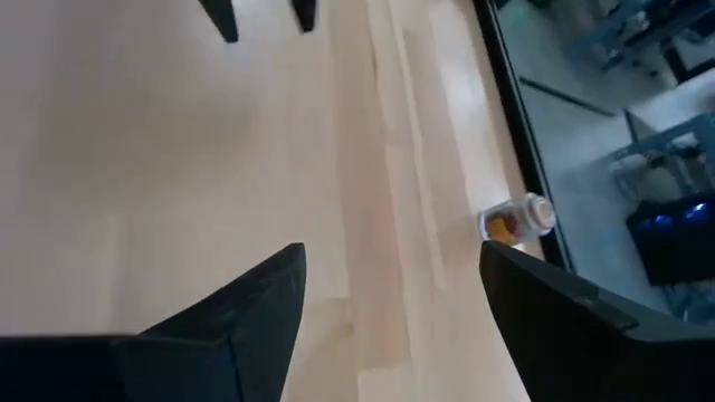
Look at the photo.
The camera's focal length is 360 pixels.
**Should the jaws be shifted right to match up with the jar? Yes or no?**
Yes

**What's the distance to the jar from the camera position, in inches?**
12.7 in

